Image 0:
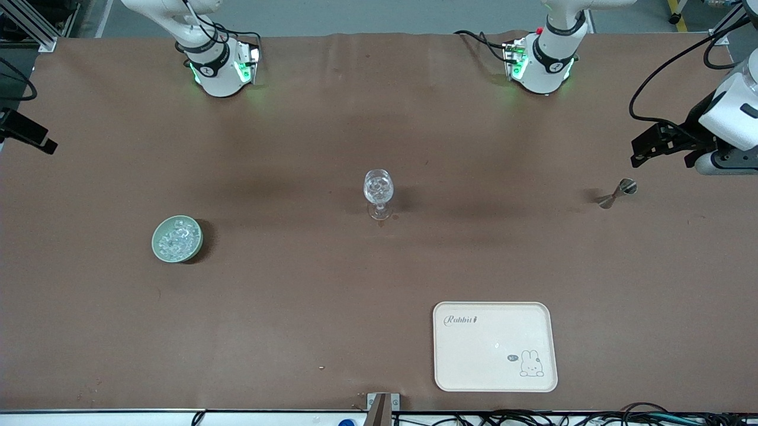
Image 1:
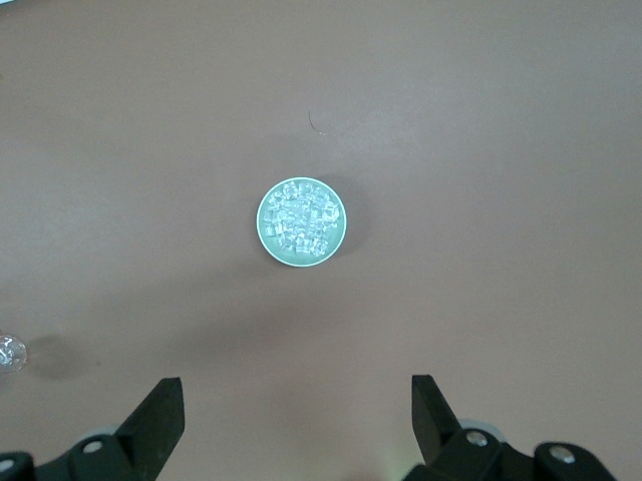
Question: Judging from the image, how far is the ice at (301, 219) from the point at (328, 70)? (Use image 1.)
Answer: 23.4 cm

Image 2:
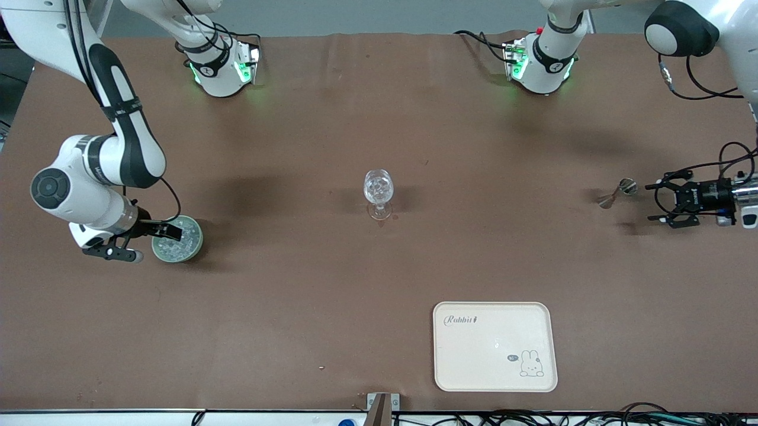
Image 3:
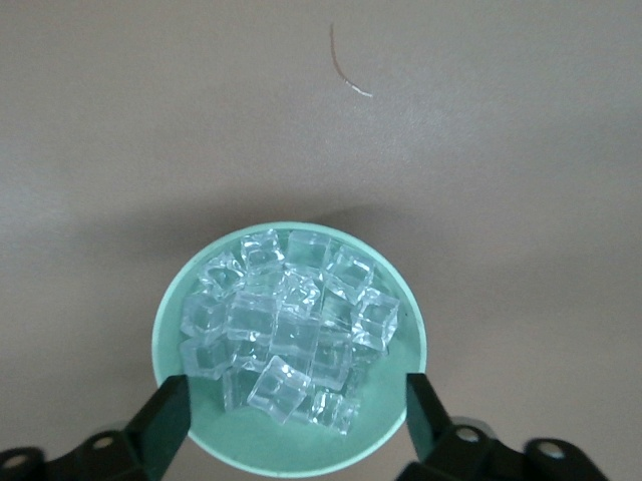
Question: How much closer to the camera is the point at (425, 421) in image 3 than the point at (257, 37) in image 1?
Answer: 47.0 cm

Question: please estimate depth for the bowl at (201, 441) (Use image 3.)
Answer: 19.6 cm

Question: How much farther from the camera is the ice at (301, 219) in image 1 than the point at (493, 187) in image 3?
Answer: 37.1 cm

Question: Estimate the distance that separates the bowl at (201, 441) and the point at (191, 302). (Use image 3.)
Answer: 7.1 cm

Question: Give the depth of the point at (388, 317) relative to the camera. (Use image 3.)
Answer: 20.0 cm

